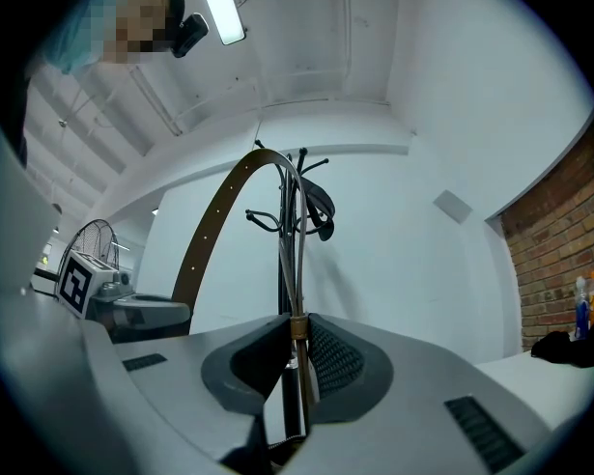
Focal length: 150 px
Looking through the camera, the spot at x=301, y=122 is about 1179 millimetres away.
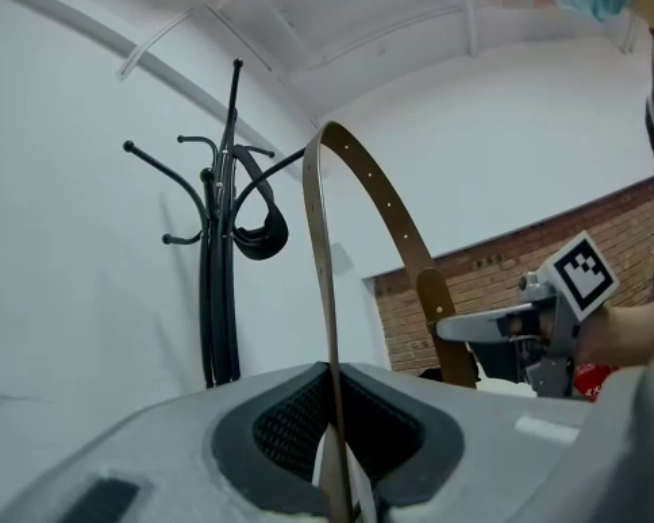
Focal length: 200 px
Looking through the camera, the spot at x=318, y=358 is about 928 millimetres away.
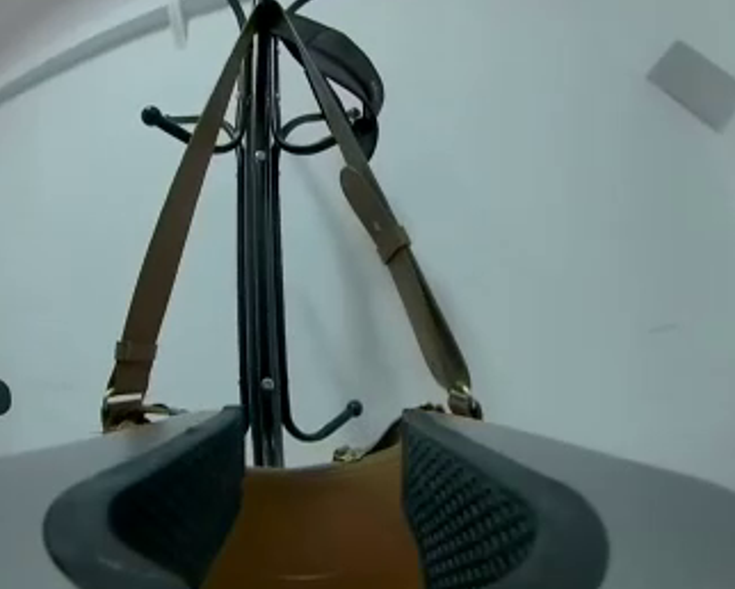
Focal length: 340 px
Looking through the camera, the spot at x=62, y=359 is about 641 millimetres away.
